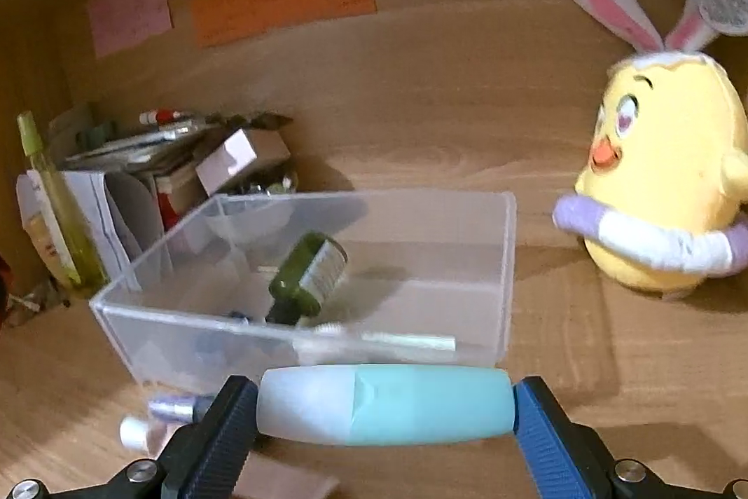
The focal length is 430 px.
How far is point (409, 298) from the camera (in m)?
0.329
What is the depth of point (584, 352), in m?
0.255
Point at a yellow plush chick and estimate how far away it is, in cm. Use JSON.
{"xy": [672, 144], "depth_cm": 21.3}
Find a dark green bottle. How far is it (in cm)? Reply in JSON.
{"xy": [310, 273], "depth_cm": 29.9}
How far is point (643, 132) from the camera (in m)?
0.227
